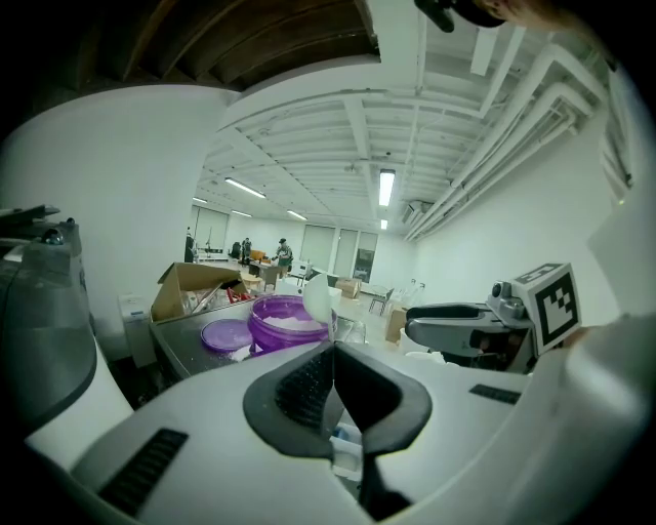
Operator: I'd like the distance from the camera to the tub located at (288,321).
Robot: 35 centimetres
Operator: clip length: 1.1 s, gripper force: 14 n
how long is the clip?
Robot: 1.1 s
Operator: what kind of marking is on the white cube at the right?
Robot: a black and white square marker pattern
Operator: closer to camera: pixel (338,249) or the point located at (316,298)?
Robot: the point located at (316,298)
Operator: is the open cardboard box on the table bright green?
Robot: no, it's brown
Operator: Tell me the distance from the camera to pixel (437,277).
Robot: 289 centimetres
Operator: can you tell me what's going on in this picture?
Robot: a wide fisheye view from a gripper shows a purple tub and an open cardboard box on a table in a big white room, with another gripper-like device on the right and people in the background.
